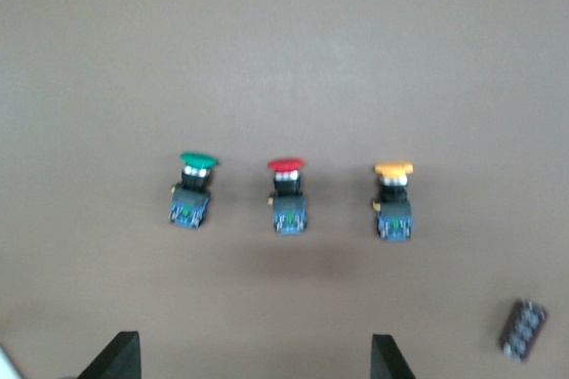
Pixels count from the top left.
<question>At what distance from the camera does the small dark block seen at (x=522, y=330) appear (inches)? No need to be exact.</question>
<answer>around 17 inches</answer>
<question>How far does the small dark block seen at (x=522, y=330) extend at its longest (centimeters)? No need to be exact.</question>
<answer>around 7 centimeters</answer>
